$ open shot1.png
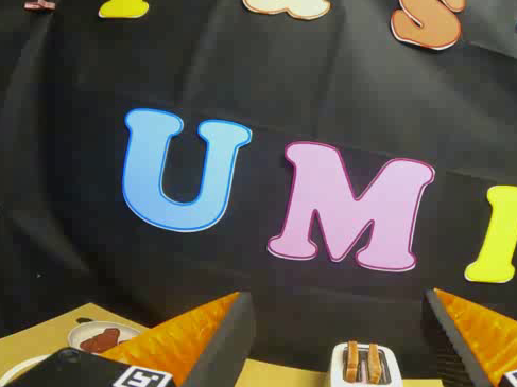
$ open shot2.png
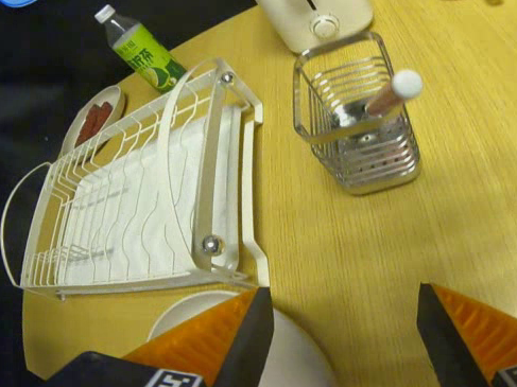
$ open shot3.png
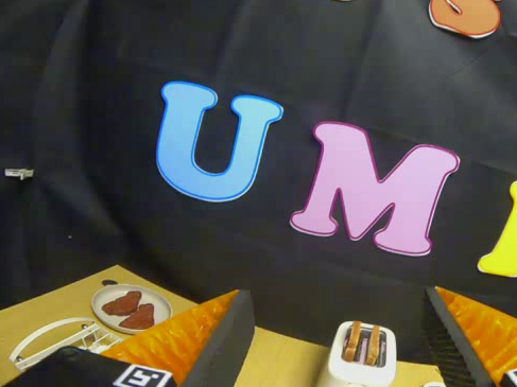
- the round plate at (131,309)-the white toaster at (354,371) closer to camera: The white toaster
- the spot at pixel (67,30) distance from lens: 88.6 centimeters
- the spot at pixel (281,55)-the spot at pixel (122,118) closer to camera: The spot at pixel (281,55)
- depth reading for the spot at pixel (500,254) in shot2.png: 18.4 centimeters
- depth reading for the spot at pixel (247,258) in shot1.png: 81.8 centimeters
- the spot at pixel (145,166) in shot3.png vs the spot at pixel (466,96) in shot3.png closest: The spot at pixel (466,96) in shot3.png
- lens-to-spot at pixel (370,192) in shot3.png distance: 76.9 centimeters
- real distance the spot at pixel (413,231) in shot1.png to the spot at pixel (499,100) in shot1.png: 43.2 centimeters
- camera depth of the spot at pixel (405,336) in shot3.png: 80.8 centimeters
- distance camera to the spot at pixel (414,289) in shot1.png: 76.2 centimeters
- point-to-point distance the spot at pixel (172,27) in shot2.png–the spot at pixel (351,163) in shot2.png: 68.8 centimeters
